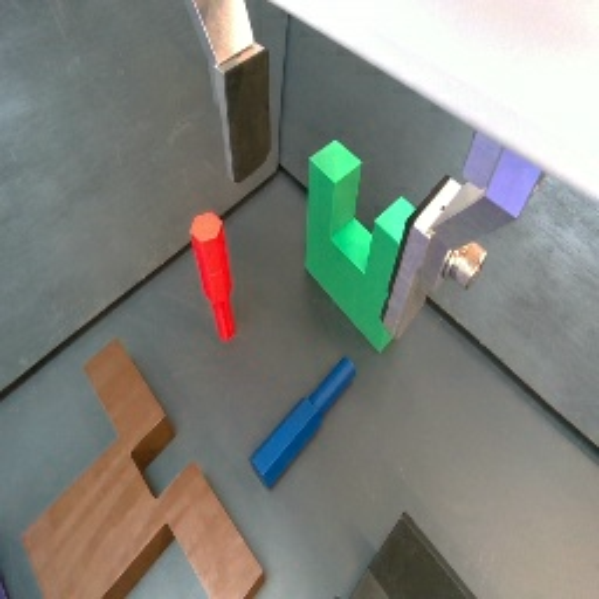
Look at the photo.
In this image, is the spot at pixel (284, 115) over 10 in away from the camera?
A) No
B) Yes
B) Yes
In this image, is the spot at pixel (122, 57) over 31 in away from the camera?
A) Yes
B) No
B) No
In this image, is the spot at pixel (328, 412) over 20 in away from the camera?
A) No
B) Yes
A) No
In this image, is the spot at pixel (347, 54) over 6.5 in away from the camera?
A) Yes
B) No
A) Yes
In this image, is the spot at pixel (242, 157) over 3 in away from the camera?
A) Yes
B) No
A) Yes
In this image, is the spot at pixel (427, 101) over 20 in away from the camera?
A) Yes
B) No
B) No
